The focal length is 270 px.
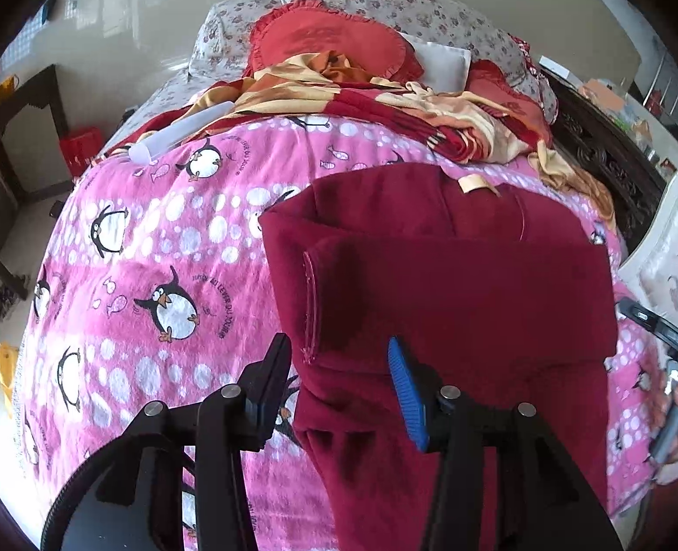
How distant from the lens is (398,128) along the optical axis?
0.276 m

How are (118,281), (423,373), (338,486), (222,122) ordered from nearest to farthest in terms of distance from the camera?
(423,373) → (338,486) → (118,281) → (222,122)

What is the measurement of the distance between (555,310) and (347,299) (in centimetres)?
20.6

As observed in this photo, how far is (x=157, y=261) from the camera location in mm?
174

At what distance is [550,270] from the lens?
20.4 cm

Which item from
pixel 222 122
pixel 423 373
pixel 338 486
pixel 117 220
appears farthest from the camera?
pixel 222 122

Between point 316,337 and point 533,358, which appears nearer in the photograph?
point 316,337

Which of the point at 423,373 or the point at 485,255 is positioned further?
the point at 485,255

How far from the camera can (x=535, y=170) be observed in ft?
1.134

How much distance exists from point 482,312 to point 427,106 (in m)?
0.315

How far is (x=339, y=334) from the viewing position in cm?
15.5

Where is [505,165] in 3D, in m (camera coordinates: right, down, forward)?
(0.259, -0.172, 0.333)

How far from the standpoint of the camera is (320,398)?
0.145 metres

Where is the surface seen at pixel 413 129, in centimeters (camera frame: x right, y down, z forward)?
(8.9, -17.4, 27.8)

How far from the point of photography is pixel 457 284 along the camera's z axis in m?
0.182

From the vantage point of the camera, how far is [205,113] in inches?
10.17

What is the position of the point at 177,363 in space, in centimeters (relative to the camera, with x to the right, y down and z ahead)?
(-10.5, 5.7, 14.4)

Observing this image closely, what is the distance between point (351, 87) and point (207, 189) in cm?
31.8

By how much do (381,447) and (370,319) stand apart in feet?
0.281

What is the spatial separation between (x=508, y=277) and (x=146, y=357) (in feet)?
0.921

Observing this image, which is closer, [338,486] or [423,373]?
[423,373]

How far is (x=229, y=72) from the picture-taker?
55.0cm

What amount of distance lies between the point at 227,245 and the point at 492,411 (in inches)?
7.74
